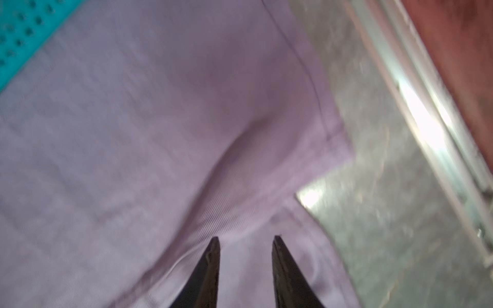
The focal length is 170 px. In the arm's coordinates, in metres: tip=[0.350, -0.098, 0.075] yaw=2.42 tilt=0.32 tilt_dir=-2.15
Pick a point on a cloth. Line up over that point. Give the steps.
Cloth: at (172, 122)
Spot straight below the gripper: (248, 199)
Error right in the picture ≈ -0.066 m
Error up in the picture ≈ 0.064 m
Picture right, in the arm's axes = (cos(yaw), sin(yaw)) = (cos(2.42), sin(2.42)) = (-0.751, 0.661)
Picture up, in the arm's axes = (-sin(yaw), cos(yaw)) = (-0.661, -0.751)
Move = error right · picture right + error up · picture up = -0.066 · (-0.751, 0.661) + 0.064 · (-0.661, -0.751) = (0.007, -0.092) m
Goal = tip + move = (0.350, -0.098) + (0.007, -0.092) = (0.357, -0.190) m
Distance to move = √(0.007² + (-0.092)²) = 0.092 m
Lined up before moving (within 0.02 m)? 0.092 ≥ 0.02, so no
